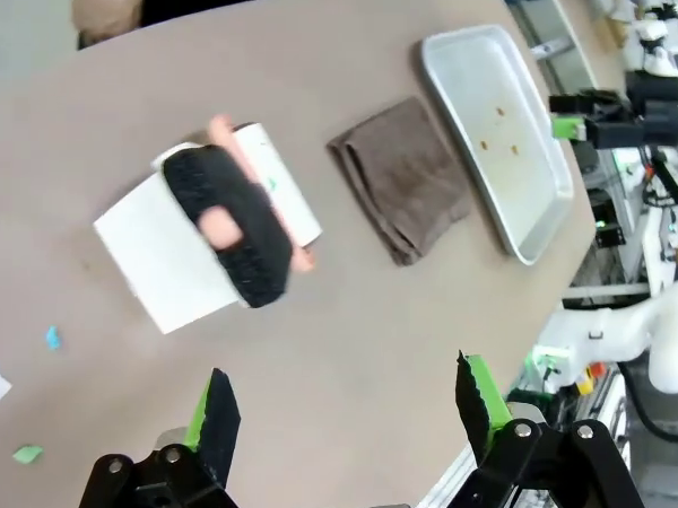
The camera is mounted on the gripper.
Q1. When you look at this picture and think about how far things are from the camera, which would you say is nearer, the roller near <242, 221> or the surface at <544, 121>? Reply in plain English.
A1. Looking at the roller near <242, 221> and the surface at <544, 121>, what sits nearer the lens is the roller near <242, 221>.

Q2. distance camera the surface at <368, 125>
[centimetres] A rough figure will do. Reply in plain English.
A2. The camera depth at the surface at <368, 125> is 43 cm.

Q3. How far is the surface at <598, 19> from where the picture was taken, in centimetres? A rough figure will do. Reply in plain English.
A3. From the viewpoint of this photo, the surface at <598, 19> is 173 cm away.

Q4. What's the distance to the surface at <528, 183> from the camera position, in centimetres? A rough figure will do. Reply in plain English.
A4. In this image, the depth of the surface at <528, 183> is roughly 66 cm.

